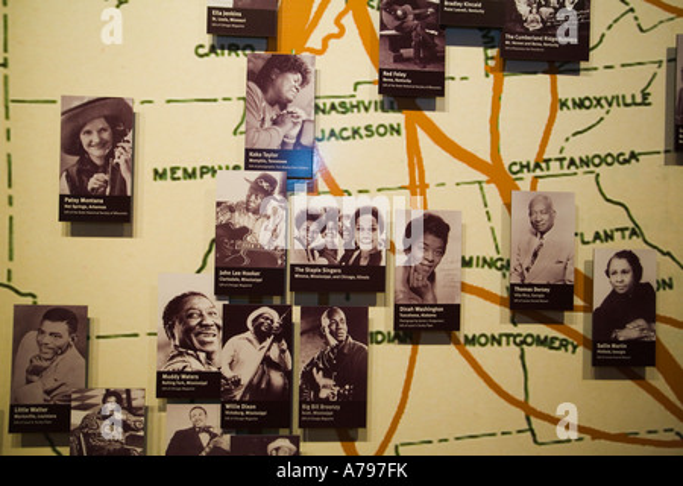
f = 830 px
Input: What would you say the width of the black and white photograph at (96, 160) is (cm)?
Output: 10.5 cm
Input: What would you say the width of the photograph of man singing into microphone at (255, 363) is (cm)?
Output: 10.1 cm
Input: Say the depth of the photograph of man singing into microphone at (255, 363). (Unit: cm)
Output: 119.9 cm
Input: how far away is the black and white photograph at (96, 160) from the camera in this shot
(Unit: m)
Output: 1.190 m
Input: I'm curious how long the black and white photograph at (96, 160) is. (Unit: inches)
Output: 6.9 in
